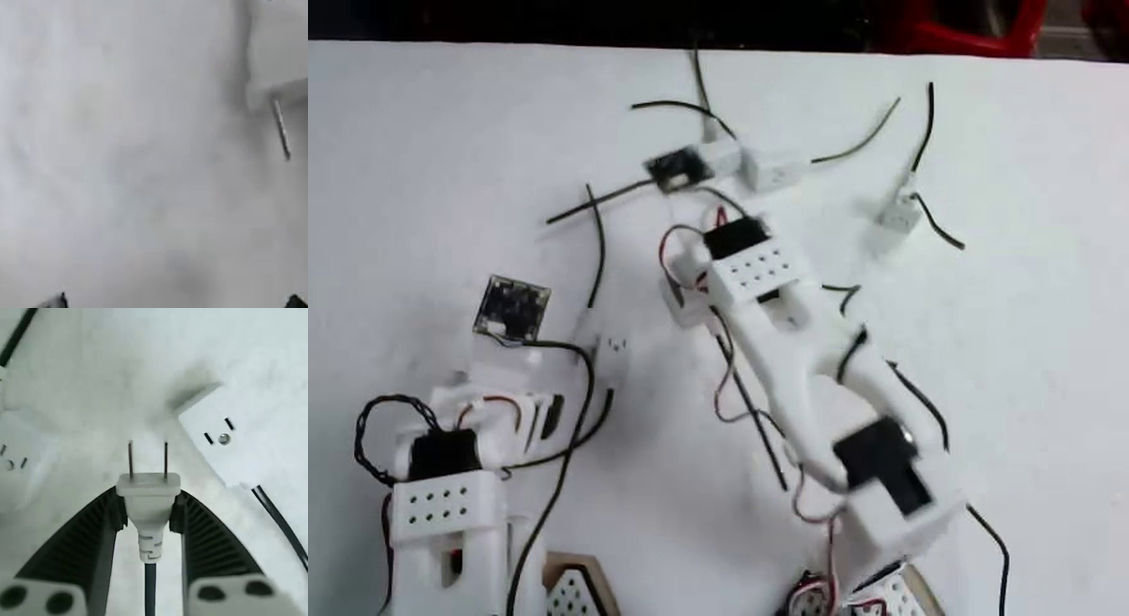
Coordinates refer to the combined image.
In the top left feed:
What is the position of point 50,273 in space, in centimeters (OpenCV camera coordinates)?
(-2.4, 2.9, 14.0)

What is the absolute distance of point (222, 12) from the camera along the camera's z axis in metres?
0.142

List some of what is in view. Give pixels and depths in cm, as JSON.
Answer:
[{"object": "loose plug", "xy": [288, 48], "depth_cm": 14.0}]

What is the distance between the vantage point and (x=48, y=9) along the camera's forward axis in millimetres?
144

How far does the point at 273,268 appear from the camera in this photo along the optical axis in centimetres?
13.8

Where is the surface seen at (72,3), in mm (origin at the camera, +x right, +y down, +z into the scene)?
(-19, -35, 144)

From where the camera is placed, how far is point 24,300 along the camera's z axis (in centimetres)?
14.0

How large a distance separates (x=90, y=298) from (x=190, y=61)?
0.195 ft

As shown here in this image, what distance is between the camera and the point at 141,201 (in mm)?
140

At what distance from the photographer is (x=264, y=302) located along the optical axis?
0.137 metres

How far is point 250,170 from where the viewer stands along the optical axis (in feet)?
0.457

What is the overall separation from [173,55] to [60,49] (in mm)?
27

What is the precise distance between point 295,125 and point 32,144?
0.060 metres

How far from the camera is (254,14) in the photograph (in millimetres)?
140

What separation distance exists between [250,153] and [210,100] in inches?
0.59
